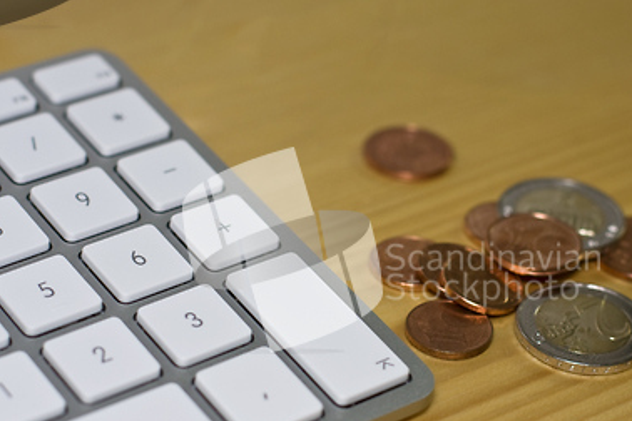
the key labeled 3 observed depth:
23.2cm
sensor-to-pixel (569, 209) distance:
27.8cm
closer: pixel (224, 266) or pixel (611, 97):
Pixel (224, 266)
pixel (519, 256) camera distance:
26.2cm
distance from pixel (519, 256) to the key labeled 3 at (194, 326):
6.9cm
